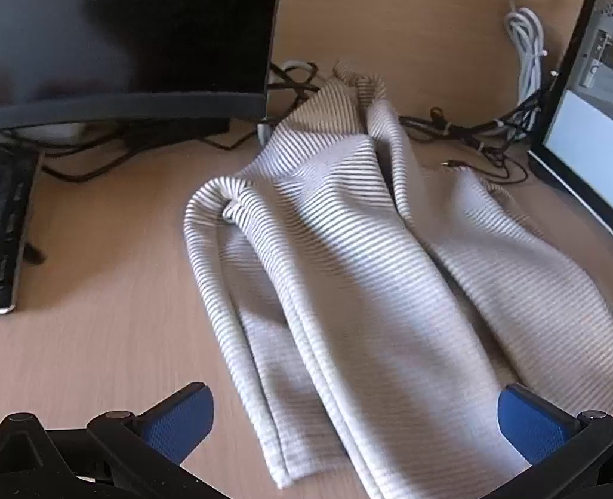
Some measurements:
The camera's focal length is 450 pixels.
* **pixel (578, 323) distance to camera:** 0.25m
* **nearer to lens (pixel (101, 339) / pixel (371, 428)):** Pixel (371, 428)
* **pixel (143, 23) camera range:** 0.24m
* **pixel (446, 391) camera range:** 0.22m
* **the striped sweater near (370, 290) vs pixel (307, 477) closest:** Pixel (307, 477)
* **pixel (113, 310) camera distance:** 0.26m
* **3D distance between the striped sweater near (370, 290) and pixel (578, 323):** 0.14m
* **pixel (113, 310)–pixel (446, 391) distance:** 0.20m
